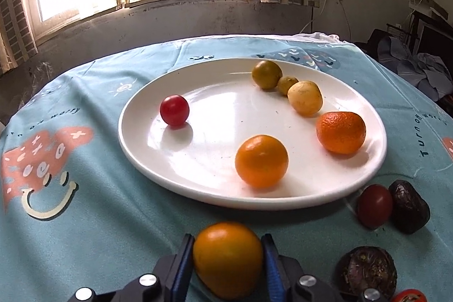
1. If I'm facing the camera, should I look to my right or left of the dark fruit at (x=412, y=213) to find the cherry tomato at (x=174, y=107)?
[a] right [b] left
a
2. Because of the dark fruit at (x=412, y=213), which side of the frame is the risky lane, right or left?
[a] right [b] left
a
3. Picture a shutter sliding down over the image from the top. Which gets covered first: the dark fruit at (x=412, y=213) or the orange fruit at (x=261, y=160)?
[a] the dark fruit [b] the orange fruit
b
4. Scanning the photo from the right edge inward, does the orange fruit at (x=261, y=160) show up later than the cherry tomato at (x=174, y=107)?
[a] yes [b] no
b
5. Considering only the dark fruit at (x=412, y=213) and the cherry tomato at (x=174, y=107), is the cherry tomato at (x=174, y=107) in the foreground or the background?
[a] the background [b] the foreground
a
